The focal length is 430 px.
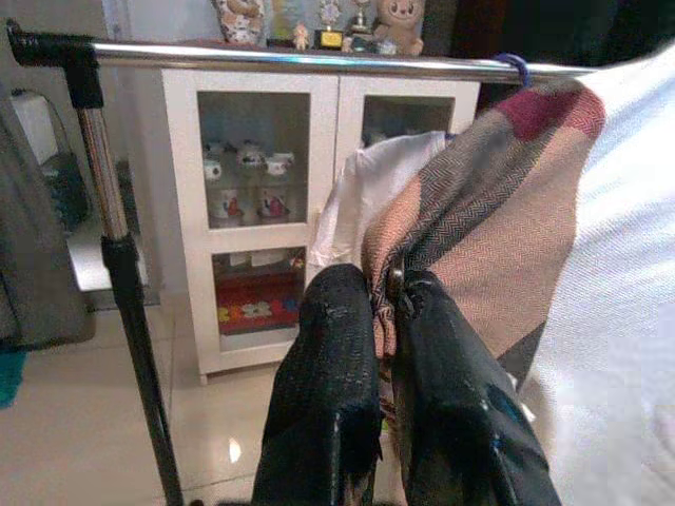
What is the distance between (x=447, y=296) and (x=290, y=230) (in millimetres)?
948

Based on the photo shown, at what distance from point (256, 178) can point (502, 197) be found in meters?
0.975

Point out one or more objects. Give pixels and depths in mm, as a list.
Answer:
- plaid cloth [475,200]: 104 mm

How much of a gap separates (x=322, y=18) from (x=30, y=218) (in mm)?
864

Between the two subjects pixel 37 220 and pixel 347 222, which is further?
pixel 37 220

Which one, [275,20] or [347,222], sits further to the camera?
[275,20]

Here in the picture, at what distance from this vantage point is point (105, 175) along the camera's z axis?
1.402 feet

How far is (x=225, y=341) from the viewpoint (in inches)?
46.24

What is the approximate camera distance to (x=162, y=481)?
0.660 meters

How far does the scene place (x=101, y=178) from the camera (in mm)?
427

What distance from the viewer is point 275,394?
66 mm

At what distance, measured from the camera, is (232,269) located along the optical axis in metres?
1.070

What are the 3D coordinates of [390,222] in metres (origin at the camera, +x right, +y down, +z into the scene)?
(0.012, -0.007, 0.094)

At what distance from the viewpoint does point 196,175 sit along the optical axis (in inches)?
35.84

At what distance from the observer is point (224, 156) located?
3.257 ft

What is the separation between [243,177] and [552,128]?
3.189ft

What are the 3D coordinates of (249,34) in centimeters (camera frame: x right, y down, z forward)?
(-21.3, -53.3, 102.9)

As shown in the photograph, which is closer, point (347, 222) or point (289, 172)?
point (347, 222)
